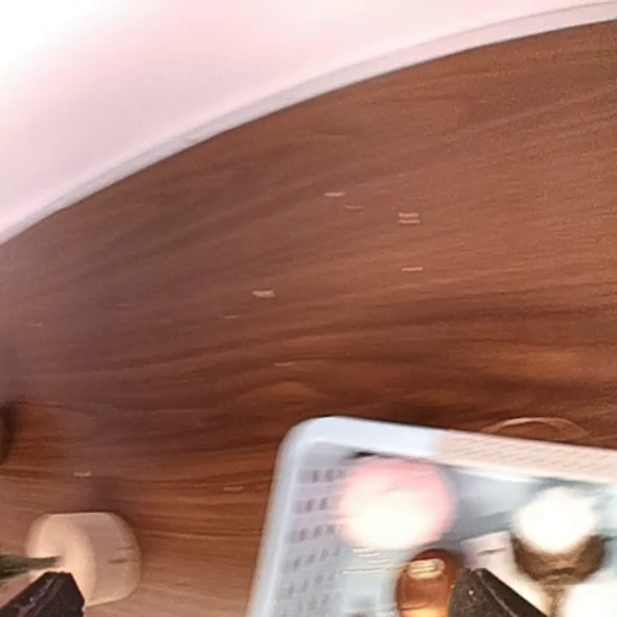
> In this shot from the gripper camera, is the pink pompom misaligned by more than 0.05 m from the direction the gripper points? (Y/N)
Y
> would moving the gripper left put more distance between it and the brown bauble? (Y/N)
Y
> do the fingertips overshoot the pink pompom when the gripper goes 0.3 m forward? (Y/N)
Y
